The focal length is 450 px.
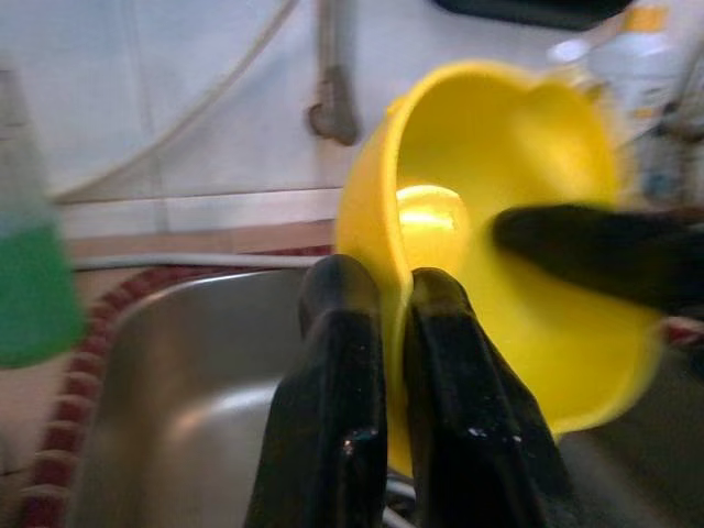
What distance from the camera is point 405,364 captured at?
82mm

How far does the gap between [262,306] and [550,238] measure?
0.300m

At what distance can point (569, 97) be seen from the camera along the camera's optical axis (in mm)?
156

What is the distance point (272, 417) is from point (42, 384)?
25.7 centimetres

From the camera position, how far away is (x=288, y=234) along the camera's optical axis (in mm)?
450

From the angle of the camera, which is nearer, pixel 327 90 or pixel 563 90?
pixel 563 90

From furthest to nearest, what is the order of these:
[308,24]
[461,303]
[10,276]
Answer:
[308,24]
[10,276]
[461,303]

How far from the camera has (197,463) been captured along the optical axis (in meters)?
0.384

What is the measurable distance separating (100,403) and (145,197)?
0.218m

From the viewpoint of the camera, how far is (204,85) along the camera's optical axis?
0.393 m

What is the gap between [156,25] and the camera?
0.364 m

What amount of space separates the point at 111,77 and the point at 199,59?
73mm

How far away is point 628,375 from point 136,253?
15.19 inches

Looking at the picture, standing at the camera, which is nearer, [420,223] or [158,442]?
[420,223]

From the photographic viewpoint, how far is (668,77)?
475 mm

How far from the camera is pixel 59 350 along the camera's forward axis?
275 millimetres

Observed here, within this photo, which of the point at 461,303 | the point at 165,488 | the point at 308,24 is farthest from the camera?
the point at 308,24

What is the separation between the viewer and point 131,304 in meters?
0.341

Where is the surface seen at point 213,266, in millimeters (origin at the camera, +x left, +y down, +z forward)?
(125, 4, 391)

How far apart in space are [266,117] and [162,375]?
9.91 inches

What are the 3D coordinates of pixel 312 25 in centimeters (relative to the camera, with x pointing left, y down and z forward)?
(3.8, -21.5, 40.0)

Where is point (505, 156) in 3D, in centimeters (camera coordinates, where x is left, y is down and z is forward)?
(-5.9, -4.1, 17.2)

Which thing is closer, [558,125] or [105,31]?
[558,125]
